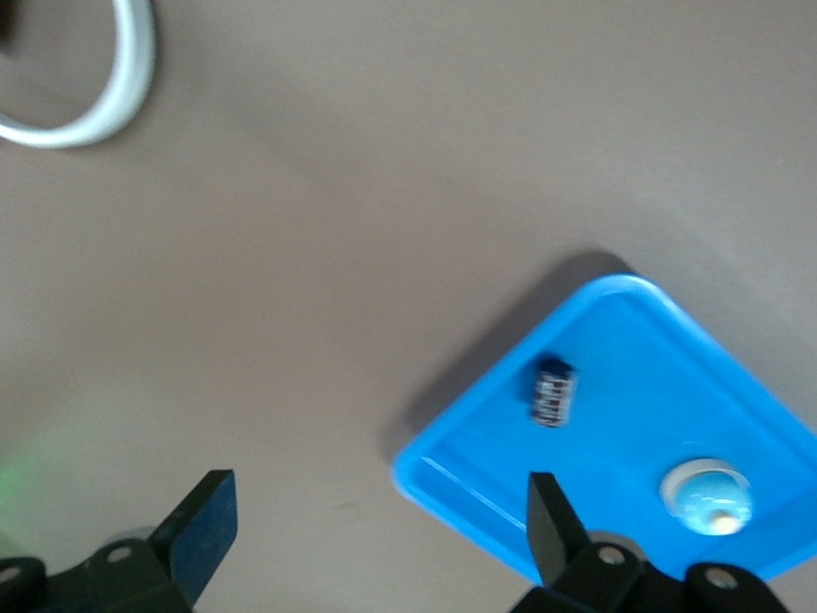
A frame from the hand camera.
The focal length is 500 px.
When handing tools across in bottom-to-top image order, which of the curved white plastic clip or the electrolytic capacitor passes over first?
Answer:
the electrolytic capacitor
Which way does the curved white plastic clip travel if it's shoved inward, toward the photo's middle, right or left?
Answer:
right
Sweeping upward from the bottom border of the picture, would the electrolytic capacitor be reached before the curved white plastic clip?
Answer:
yes
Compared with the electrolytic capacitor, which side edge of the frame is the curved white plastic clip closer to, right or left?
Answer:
left
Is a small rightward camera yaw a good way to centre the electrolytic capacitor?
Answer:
yes
